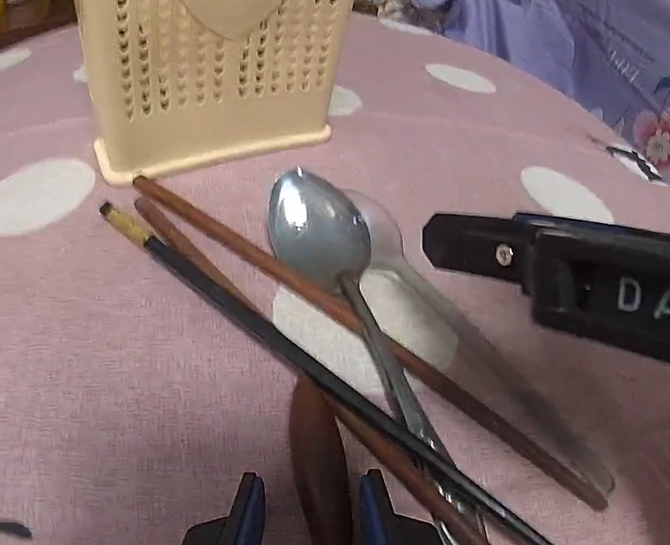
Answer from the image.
[INFO] the spot at column 307, row 303 depth from viewpoint: 17.1 cm
[INFO] the spot at column 517, row 181 depth from viewpoint: 27.3 cm
[INFO] the spot at column 63, row 401 depth from viewpoint: 12.6 cm
[INFO] the spot at column 611, row 495 depth from viewpoint: 12.9 cm
[INFO] the spot at column 600, row 535 depth from viewpoint: 11.8 cm
[INFO] the spot at column 628, row 506 depth from viewpoint: 12.6 cm
[INFO] the spot at column 334, row 484 depth value: 11.2 cm
